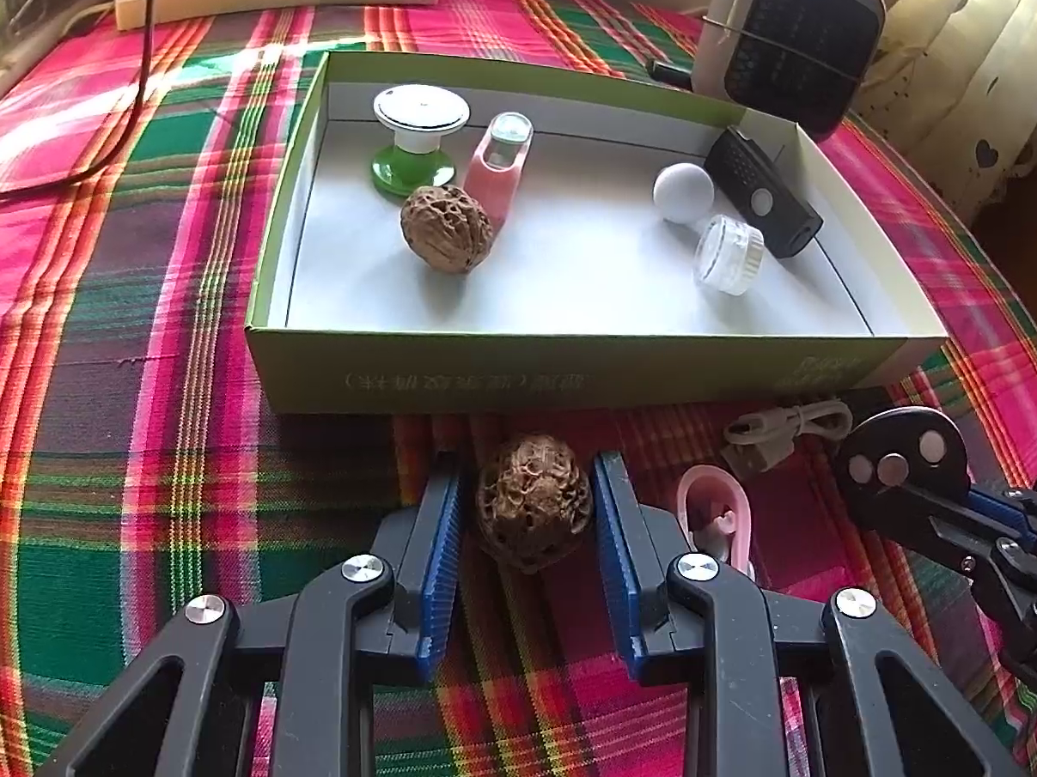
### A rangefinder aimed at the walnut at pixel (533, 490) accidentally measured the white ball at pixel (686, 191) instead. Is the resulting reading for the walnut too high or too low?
too high

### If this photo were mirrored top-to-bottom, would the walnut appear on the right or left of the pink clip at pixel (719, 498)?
left

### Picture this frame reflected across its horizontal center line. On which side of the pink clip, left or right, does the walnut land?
left

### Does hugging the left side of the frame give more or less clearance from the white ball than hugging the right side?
more

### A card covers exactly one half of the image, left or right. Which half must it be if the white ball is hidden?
right

